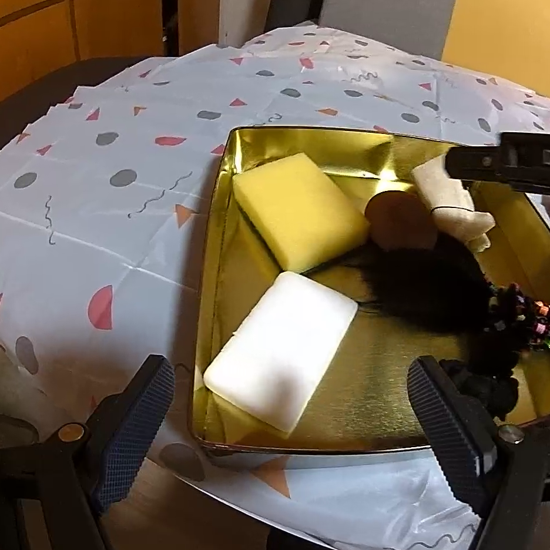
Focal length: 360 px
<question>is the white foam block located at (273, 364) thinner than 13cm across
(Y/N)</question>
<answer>Y.</answer>
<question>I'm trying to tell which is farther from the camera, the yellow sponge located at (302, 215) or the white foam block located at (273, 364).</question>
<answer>That's the yellow sponge.</answer>
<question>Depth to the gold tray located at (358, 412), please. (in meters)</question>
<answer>Depth: 0.200m.</answer>
